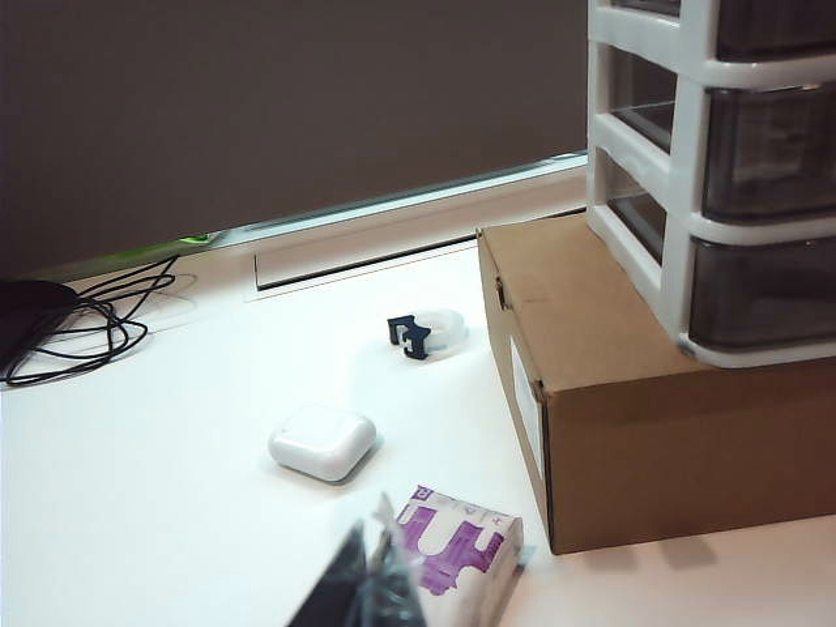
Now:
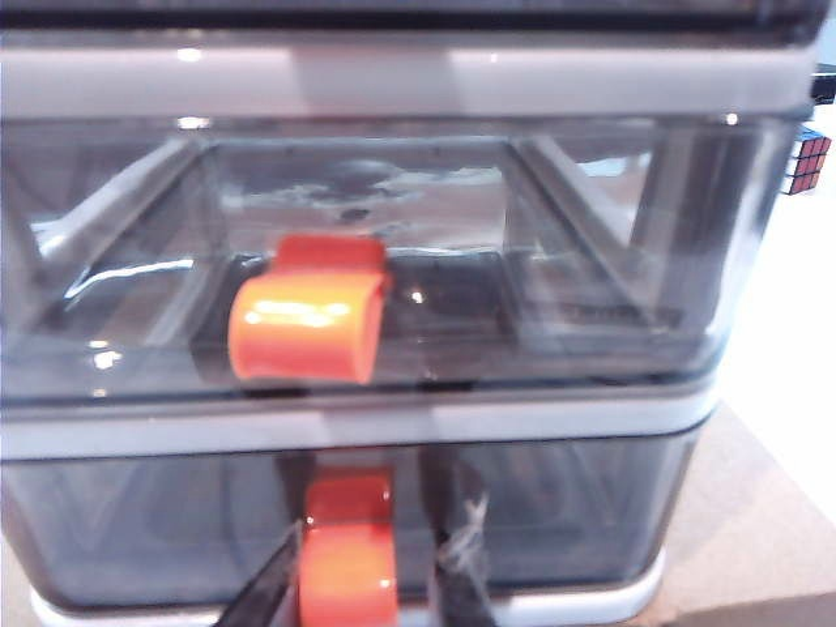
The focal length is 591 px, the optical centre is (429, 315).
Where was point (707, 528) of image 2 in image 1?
out of view
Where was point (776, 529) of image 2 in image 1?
out of view
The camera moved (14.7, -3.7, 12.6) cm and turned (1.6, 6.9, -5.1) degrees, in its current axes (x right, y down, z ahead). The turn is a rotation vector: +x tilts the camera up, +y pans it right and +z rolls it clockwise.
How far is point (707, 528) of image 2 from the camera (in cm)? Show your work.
Same point in image 1: out of view, so can't triangulate
Depth ≈ 14.3 cm
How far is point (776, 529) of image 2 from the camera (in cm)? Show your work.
Same point in image 1: out of view, so can't triangulate
Depth ≈ 14.3 cm
